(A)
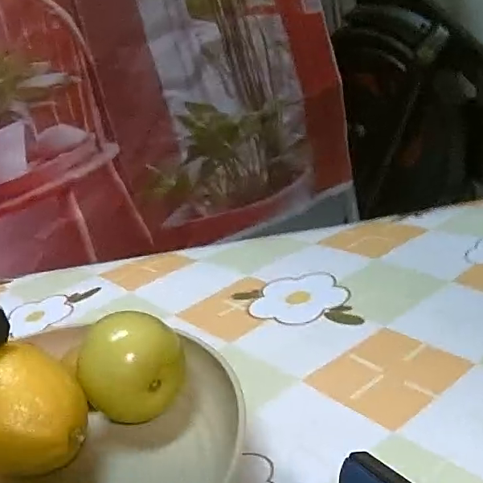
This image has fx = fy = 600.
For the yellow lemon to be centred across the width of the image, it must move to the right.
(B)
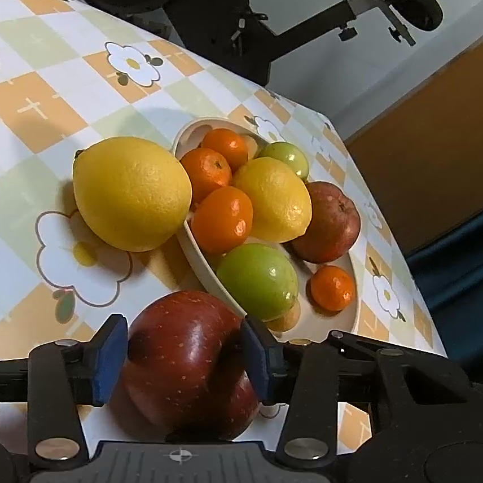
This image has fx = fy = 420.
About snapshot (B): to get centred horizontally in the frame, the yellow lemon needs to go right.
